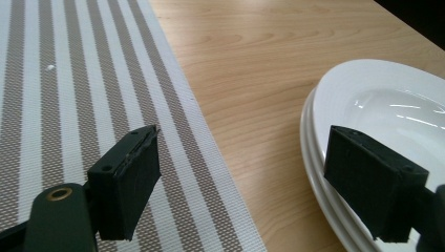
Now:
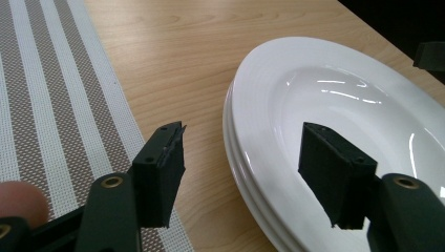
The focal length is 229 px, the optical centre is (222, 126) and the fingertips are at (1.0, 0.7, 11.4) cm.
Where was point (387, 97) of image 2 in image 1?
out of view
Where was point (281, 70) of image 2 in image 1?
[353, 92]
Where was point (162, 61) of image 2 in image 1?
[229, 79]
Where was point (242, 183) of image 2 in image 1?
[324, 197]
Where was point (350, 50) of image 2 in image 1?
[421, 73]
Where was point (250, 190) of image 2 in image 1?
[332, 204]
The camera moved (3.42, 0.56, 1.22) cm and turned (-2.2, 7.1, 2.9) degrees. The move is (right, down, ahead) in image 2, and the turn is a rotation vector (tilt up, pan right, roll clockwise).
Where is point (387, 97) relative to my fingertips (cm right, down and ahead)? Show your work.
Same point in image 1: out of view, so can't triangulate
Depth ≈ 21.1 cm
Right of the camera ≈ 15.4 cm
Down from the camera ≈ -2.7 cm
From the fingertips = (right, down, depth) − fingertips = (15.4, -2.7, 21.1) − (1.0, 0.7, 11.4) = (14.4, -3.4, 9.7) cm
Between the fingers? no
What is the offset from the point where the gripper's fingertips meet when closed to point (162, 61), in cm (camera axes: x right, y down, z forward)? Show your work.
Same point in image 1: (229, 79)
Lens distortion: small
Corrected for the turn = (229, 79) rotated by (2.2, -7.1, -2.9) degrees = (198, 70)
Parallax in x = 198 − 162 = 36 px
Pixels from centre = 198 − 222 = -24 px
Depth = (focal length × move right − pixels from centre × move ahead) ÷ parallax = (229 × 3.42 − (-24) × 1.22) ÷ 36 = (783.18 − (-29.28)) ÷ 36 = 812.46 ÷ 36 = 22.6 cm
Right of the camera = (x − centre x) × depth ÷ focal length = (162 − 222) × 22.6 ÷ 229 = -5.9 cm
Down from the camera = (y − centre y) × depth ÷ focal length = (61 − 126) × 22.6 ÷ 229 = -6.4 cm
From the fingertips = (right, down, depth) − fingertips = (-5.9, -6.4, 22.6) − (1.0, 0.7, 11.4) = (-6.9, -7.1, 11.2) cm
Between the fingers? no
